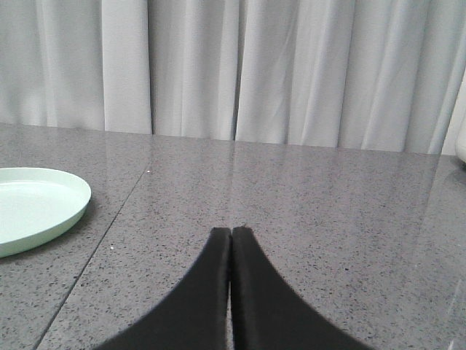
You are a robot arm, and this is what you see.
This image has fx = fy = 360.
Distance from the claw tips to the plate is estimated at 36 cm.
